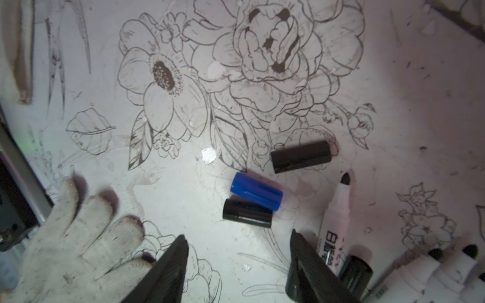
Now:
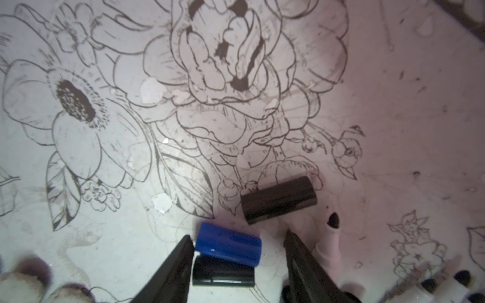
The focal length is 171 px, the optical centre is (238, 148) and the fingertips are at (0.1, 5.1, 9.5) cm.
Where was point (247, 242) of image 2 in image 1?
[270, 191]
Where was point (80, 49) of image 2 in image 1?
[173, 41]
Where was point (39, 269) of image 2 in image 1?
[112, 199]
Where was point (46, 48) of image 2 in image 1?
[152, 40]
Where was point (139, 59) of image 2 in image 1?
[210, 48]
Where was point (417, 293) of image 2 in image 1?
[424, 260]
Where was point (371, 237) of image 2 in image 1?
[380, 204]
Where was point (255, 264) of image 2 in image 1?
[274, 209]
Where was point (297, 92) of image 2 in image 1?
[321, 74]
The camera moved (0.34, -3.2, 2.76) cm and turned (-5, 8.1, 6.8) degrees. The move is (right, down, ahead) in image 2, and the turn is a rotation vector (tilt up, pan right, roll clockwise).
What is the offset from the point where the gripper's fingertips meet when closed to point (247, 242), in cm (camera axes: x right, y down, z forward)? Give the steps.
In image 1: (270, 191)
Lens distortion: small
Corrected for the turn = (270, 191) rotated by (5, -8.1, -6.8) degrees = (249, 172)
Parallax in y = 172 - 242 = -70 px
Pixels from centre = 172 - 148 = 24 px
Depth = (focal length × move down - pixels from centre × move ahead) / parallax = (171 × (-3.2) - 24 × 2.76) / (-70) = (-547.2 - 66.24) / (-70) = -613.44 / (-70) = 8.8 cm
Right of the camera ≈ 0.5 cm
Down from the camera ≈ 4.5 cm
From the fingertips = (right, down, depth) - fingertips = (0.5, 4.5, 8.8) - (0.1, 5.1, 9.5) = (0.4, -0.6, -0.7) cm
If I closed now, would that point be between the fingertips? yes
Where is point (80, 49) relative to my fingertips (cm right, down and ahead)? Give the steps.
In image 1: (173, 41)
Lens distortion: small
Corrected for the turn = (173, 41) rotated by (5, -8.1, -6.8) degrees = (123, 21)
Parallax in x = 123 - 80 = 43 px
Pixels from centre = 123 - 238 = -115 px
Depth = (focal length × move right - pixels from centre × move ahead) / parallax = (171 × 0.34 - (-115) × 2.76) / 43 = (58.14 - (-317.4)) / 43 = 375.54 / 43 = 8.7 cm
Right of the camera ≈ -8.1 cm
Down from the camera ≈ -4.7 cm
From the fingertips = (right, down, depth) - fingertips = (-8.1, -4.7, 8.7) - (0.1, 5.1, 9.5) = (-8.2, -9.8, -0.8) cm
If I closed now, would that point be between the fingertips? no
